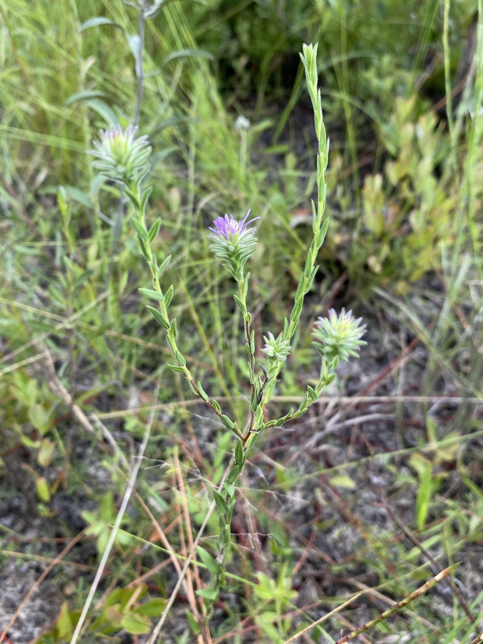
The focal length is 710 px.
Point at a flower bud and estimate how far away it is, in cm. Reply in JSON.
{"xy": [121, 154], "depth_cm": 21.8}
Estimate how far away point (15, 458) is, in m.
0.42
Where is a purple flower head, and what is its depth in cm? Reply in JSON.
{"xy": [233, 242], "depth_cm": 22.8}
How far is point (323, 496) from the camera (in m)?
0.43
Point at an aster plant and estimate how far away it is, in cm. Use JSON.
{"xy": [236, 257], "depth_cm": 23.1}
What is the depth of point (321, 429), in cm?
46.1
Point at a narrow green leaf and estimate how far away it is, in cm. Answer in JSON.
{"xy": [188, 55], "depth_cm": 40.8}
